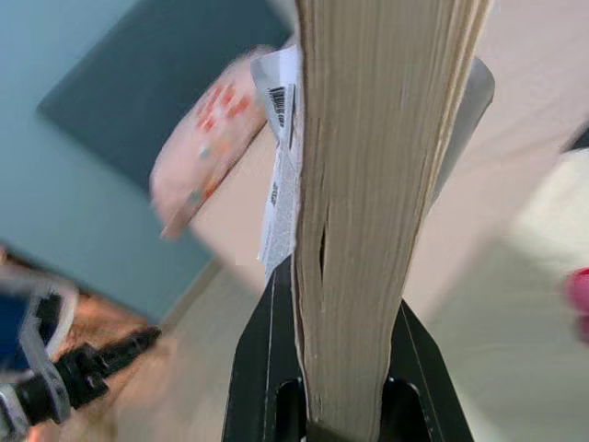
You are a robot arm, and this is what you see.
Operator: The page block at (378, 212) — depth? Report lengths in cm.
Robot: around 6.0 cm
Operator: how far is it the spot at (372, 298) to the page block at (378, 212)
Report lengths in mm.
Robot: around 14 mm
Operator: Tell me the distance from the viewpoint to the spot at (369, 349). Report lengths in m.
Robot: around 0.064 m
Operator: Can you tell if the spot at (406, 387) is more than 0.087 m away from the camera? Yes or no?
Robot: no
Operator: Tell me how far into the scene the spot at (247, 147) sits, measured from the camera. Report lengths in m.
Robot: around 1.115 m
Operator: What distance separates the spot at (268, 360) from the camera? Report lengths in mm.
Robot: around 66 mm
